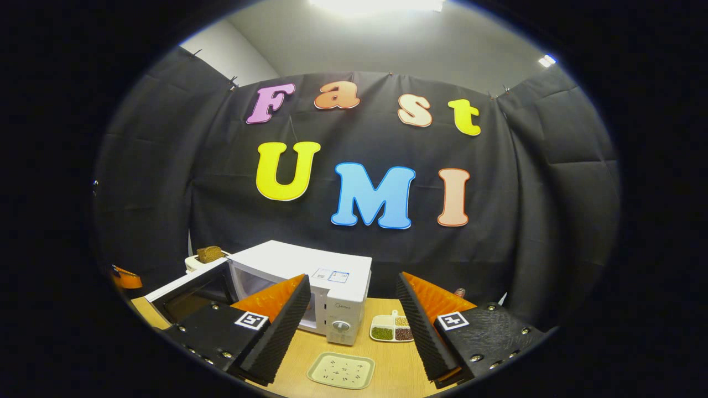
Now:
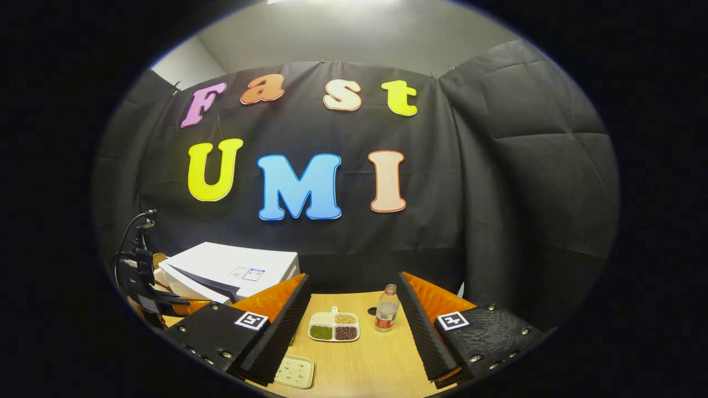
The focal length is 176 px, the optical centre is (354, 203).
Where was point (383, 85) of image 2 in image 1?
[449, 103]
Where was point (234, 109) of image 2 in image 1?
[307, 112]
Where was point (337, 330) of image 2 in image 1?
[396, 331]
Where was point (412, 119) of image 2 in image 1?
[477, 139]
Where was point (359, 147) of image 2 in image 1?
[431, 163]
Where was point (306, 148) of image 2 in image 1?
[381, 159]
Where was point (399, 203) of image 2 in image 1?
[462, 219]
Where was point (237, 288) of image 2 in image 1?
[325, 290]
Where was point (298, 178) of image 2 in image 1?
[375, 187]
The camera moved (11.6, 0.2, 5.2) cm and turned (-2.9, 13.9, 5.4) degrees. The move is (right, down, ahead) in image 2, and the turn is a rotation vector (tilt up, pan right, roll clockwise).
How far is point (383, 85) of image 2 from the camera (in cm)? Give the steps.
In image 1: (449, 103)
Lens distortion: too large to triangulate
Estimated depth: about 66.4 cm
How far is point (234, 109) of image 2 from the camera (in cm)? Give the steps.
In image 1: (307, 112)
Lens distortion: too large to triangulate
Estimated depth: about 53.5 cm
